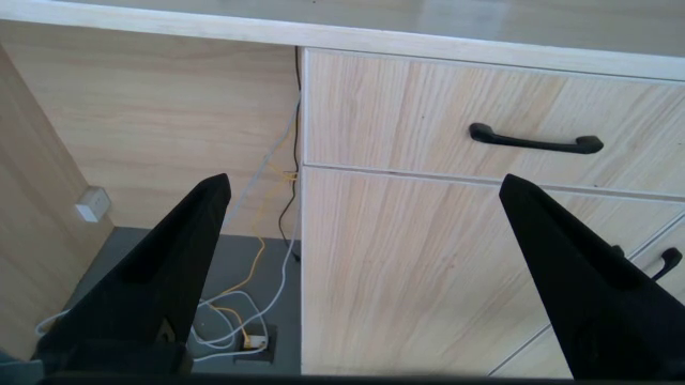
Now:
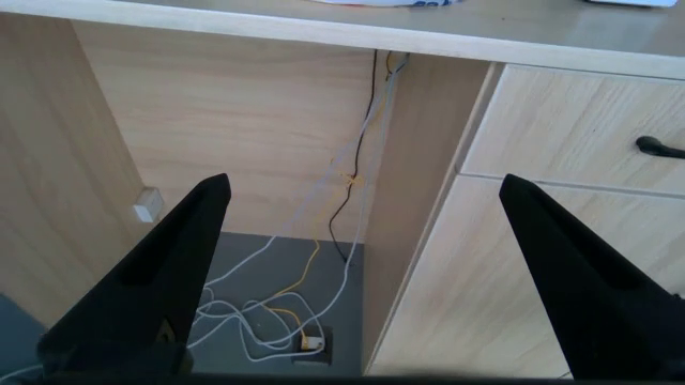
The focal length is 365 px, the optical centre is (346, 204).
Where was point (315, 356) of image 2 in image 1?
[257, 355]
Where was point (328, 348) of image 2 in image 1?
[271, 346]
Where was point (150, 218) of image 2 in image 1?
[94, 218]
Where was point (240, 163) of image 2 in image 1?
[179, 160]
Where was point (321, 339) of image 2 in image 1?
[265, 338]
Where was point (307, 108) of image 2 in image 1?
[240, 103]
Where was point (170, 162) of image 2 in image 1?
[110, 159]
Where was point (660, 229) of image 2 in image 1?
hidden
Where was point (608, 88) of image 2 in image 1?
[417, 72]
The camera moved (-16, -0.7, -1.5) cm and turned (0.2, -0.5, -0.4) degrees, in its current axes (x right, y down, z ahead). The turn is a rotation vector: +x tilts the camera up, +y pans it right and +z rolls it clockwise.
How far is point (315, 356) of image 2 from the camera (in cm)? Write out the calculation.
Match in image 1: (257, 355)
Lens distortion: small
Corrected for the turn = (257, 355) rotated by (-0.2, 0.5, 0.4) degrees = (259, 356)
Disparity in x = 259 − 315 = -56 px
Pixels from centre = 259 − 346 = -87 px
Depth = (focal length × move right − pixels from centre × move ahead) ÷ disparity = (365 × (-16) − (-87) × (-1.5)) ÷ (-56) = (-5840 − 130.5) ÷ (-56) = -5970.5 ÷ (-56) = 106.6 cm
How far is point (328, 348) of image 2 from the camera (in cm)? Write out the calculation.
Match in image 1: (271, 346)
Lens distortion: small
Corrected for the turn = (271, 346) rotated by (-0.2, 0.5, 0.4) degrees = (273, 347)
Disparity in x = 273 − 328 = -55 px
Pixels from centre = 273 − 346 = -73 px
Depth = (focal length × move right − pixels from centre × move ahead) ÷ disparity = (365 × (-16) − (-73) × (-1.5)) ÷ (-55) = (-5840 − 109.5) ÷ (-55) = -5949.5 ÷ (-55) = 108.2 cm
